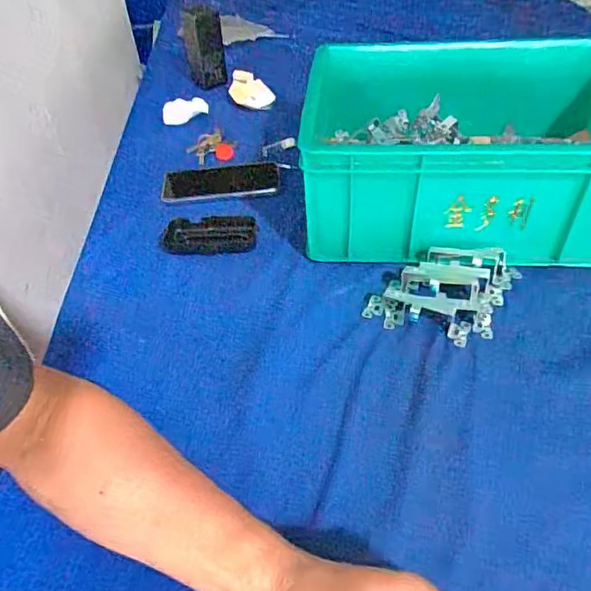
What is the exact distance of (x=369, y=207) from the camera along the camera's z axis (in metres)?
0.541

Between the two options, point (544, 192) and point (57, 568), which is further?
point (544, 192)

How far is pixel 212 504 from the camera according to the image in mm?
334

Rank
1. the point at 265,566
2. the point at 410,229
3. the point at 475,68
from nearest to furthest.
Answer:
the point at 265,566 → the point at 410,229 → the point at 475,68

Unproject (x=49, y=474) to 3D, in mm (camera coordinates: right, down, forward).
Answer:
(-174, 127, 359)

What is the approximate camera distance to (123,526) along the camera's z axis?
1.142 ft

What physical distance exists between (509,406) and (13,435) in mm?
407

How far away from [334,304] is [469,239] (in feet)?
0.538

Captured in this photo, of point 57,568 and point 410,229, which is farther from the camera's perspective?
point 410,229

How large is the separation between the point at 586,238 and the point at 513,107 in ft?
0.989

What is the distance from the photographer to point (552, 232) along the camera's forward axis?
54.1 cm

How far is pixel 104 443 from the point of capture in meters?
0.363

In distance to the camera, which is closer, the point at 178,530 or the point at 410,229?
the point at 178,530

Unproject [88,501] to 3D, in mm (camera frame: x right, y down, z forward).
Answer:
(-144, 144, 354)

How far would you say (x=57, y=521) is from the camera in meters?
0.378

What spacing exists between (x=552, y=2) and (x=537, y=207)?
122.1cm

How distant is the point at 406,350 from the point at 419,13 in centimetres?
136.2

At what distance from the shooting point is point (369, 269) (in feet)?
1.898

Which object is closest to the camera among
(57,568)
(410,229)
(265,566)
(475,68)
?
(265,566)

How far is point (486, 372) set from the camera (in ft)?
1.592

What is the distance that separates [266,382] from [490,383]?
0.224 m

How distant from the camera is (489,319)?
0.513m

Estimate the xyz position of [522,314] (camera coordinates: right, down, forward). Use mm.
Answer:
(234, 19, 528)
